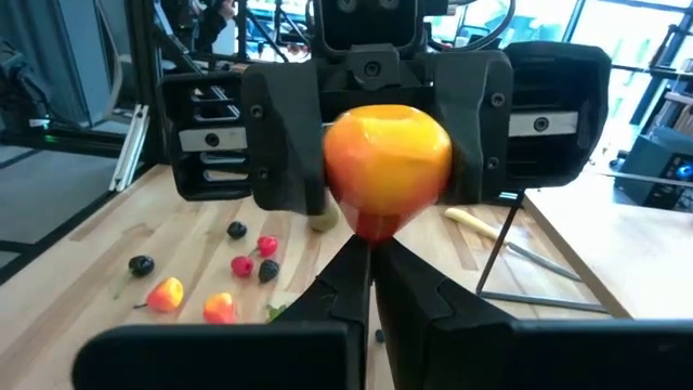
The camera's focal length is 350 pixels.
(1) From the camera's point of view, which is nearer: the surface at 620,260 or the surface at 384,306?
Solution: The surface at 384,306 is closer to the camera.
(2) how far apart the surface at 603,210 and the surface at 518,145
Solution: Around 26.9 centimetres.
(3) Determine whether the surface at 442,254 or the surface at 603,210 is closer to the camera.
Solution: The surface at 603,210 is the nearer one.
